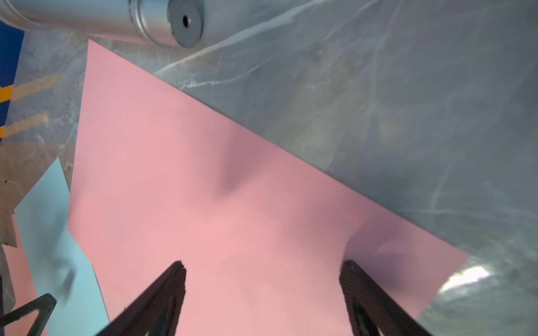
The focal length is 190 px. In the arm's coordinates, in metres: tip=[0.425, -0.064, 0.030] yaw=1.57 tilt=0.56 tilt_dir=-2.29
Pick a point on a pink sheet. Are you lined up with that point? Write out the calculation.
Pink sheet: pixel (187, 190)
Where the gripper would land: (279, 249)
Error right in the image: about -0.073 m
Error up in the image: about 0.027 m
Image right, in the arm's axes = (cos(yaw), sin(yaw)) = (cos(1.57), sin(1.57)) = (0.001, 1.000)
Image up, in the arm's axes = (-sin(yaw), cos(yaw)) = (-1.000, 0.001)
Move = error right * image right + error up * image up = -0.073 * (0.001, 1.000) + 0.027 * (-1.000, 0.001) = (-0.027, -0.073) m
Goal = tip + move = (0.425, -0.064) + (-0.027, -0.073) = (0.398, -0.137) m
Distance to move = sqrt((-0.027)^2 + (-0.073)^2) = 0.078 m
Lined up (within 0.02 m)? 0.078 >= 0.02, so no
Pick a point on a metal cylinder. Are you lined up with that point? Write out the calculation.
Metal cylinder: pixel (159, 22)
Where the gripper would land: (279, 249)
Error right in the image: about -0.060 m
Error up in the image: about 0.121 m
Image right, in the arm's axes = (cos(yaw), sin(yaw)) = (cos(1.57), sin(1.57)) = (0.001, 1.000)
Image up, in the arm's axes = (-sin(yaw), cos(yaw)) = (-1.000, 0.001)
Move = error right * image right + error up * image up = -0.060 * (0.001, 1.000) + 0.121 * (-1.000, 0.001) = (-0.121, -0.060) m
Goal = tip + move = (0.425, -0.064) + (-0.121, -0.060) = (0.304, -0.124) m
Distance to move = sqrt((-0.121)^2 + (-0.060)^2) = 0.135 m
Lined up (within 0.02 m)? 0.135 >= 0.02, so no
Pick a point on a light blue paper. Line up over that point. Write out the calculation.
Light blue paper: pixel (60, 266)
Where the gripper would land: (279, 249)
Error right in the image: about -0.315 m
Error up in the image: about -0.098 m
Image right, in the arm's axes = (cos(yaw), sin(yaw)) = (cos(1.57), sin(1.57)) = (0.001, 1.000)
Image up, in the arm's axes = (-sin(yaw), cos(yaw)) = (-1.000, 0.001)
Move = error right * image right + error up * image up = -0.315 * (0.001, 1.000) + (-0.098) * (-1.000, 0.001) = (0.098, -0.315) m
Goal = tip + move = (0.425, -0.064) + (0.098, -0.315) = (0.523, -0.379) m
Distance to move = sqrt(0.098^2 + (-0.315)^2) = 0.330 m
Lined up to begin with (within 0.02 m)? 0.330 >= 0.02, so no
